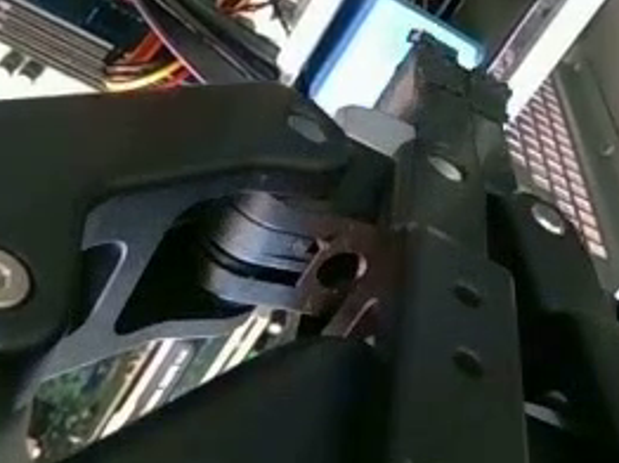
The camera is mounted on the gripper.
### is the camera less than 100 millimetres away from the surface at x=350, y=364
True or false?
true

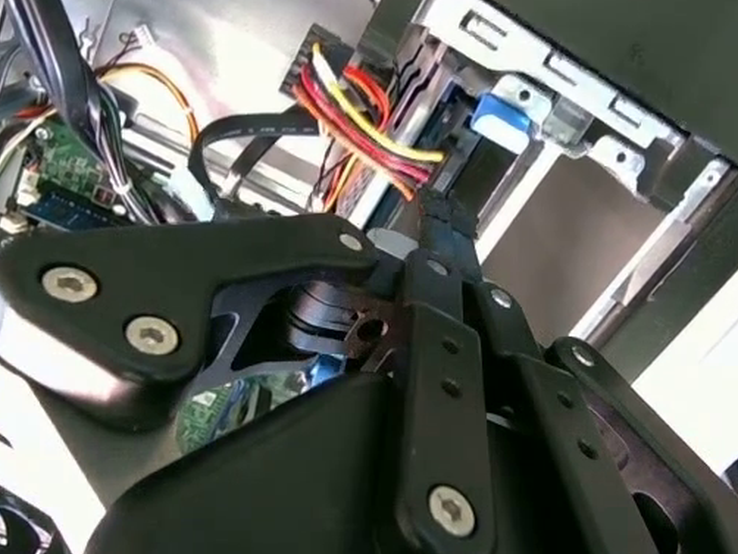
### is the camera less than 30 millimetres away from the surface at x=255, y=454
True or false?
false

